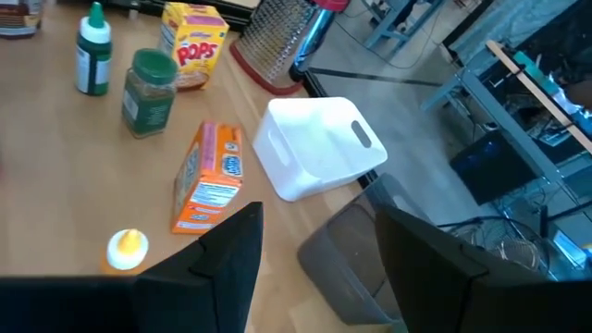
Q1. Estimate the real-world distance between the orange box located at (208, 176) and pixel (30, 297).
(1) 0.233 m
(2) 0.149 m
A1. 1

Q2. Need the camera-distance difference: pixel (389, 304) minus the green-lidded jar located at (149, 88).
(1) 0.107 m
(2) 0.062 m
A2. 1

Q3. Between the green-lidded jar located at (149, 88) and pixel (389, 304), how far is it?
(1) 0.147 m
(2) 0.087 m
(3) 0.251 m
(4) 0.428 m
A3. 4

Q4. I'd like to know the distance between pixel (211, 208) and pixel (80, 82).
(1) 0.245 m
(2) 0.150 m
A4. 1

